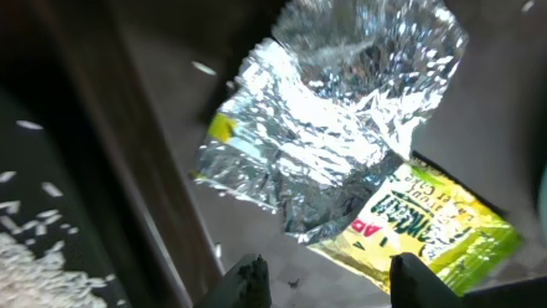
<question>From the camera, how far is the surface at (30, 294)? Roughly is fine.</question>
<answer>189mm.</answer>
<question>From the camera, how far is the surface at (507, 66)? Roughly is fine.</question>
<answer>134mm.</answer>
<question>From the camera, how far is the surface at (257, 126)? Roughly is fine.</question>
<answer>139mm.</answer>
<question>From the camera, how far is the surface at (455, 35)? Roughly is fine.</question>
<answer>121mm.</answer>
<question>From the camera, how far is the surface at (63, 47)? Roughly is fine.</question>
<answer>139mm.</answer>
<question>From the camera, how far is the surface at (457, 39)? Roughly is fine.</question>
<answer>122mm.</answer>
